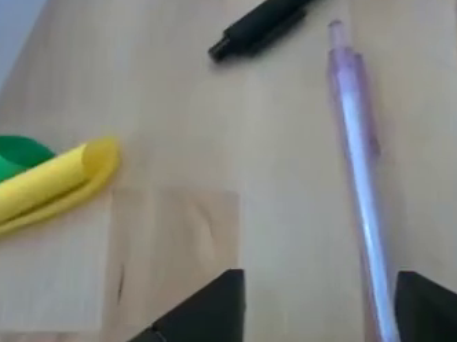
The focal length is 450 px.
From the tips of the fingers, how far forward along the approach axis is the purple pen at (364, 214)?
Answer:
about 60 millimetres
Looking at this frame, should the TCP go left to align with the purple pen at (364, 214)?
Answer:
no
